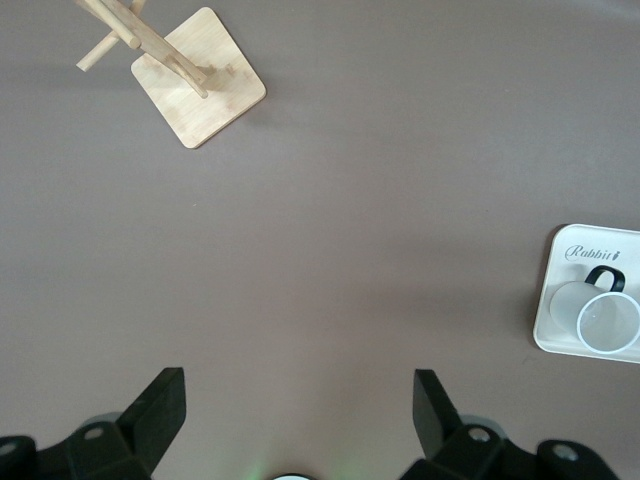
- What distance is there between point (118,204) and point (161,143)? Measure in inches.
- In the real scene, point (118,204) and point (161,143) are separated by 5.1 in, point to point.
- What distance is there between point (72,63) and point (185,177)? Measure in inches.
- In the real scene, point (72,63) and point (185,177) are separated by 10.1 in, point to point.
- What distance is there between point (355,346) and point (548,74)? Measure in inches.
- In the real scene, point (355,346) and point (548,74) are separated by 21.2 in, point to point.
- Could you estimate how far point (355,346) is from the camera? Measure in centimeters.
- The estimated depth of point (355,346) from the camera is 67.6 cm.
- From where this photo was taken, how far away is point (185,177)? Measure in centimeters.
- The estimated depth of point (185,177) from the camera is 64.4 cm.
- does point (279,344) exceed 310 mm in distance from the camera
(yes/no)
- yes
